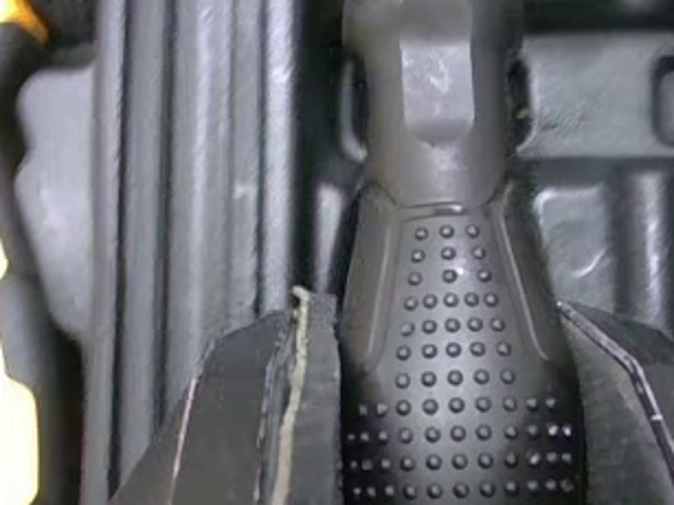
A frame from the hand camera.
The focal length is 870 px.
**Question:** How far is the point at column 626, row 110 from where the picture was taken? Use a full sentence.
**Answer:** From where the picture was taken, the point at column 626, row 110 is about 11.6 centimeters away.

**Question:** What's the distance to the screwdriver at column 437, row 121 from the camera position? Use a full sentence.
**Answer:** The screwdriver at column 437, row 121 has a depth from the camera of 8.6 centimeters.

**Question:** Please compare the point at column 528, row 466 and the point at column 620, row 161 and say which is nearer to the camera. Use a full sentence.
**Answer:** Of the point at column 528, row 466 and the point at column 620, row 161, the camera is closer to the point at column 528, row 466.

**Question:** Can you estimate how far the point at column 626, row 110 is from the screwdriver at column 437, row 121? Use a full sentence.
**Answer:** The screwdriver at column 437, row 121 and the point at column 626, row 110 sit about 4.2 centimeters from each other.

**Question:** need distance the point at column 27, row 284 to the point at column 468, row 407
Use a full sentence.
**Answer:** Measured in 3D, the distance from the point at column 27, row 284 to the point at column 468, row 407 is 6.0 centimeters.

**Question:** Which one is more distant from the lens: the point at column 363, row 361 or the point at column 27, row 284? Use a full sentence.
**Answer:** Between the point at column 27, row 284 and the point at column 363, row 361, the one that lies farther from the camera is the point at column 27, row 284.

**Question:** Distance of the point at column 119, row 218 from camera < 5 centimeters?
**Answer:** no

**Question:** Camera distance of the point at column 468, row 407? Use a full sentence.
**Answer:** From where the picture was taken, the point at column 468, row 407 is about 7.6 centimeters away.

